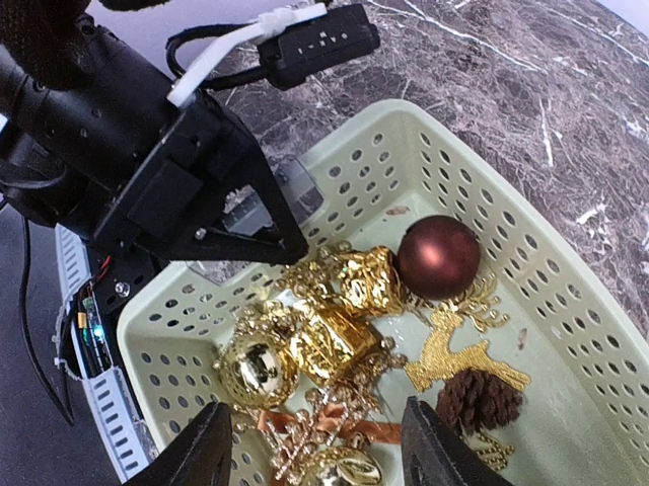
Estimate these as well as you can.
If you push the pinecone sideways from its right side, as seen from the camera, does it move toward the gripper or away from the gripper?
toward the gripper
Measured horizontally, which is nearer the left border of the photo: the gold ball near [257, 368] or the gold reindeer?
the gold ball
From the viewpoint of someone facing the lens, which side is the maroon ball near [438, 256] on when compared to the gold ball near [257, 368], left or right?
left
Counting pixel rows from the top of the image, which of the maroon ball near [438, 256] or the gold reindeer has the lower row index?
the maroon ball
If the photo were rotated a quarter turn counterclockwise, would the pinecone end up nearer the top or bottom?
top
